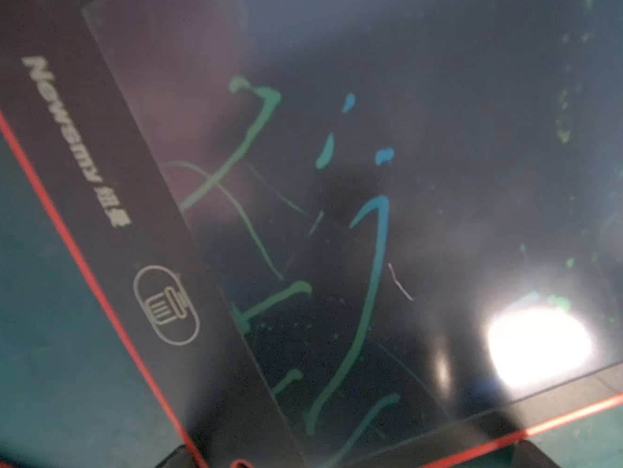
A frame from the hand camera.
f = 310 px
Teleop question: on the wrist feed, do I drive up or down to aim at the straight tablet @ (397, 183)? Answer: up
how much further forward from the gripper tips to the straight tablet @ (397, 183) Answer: about 0.014 meters
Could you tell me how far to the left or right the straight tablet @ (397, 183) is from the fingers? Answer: 0.010 meters to the right
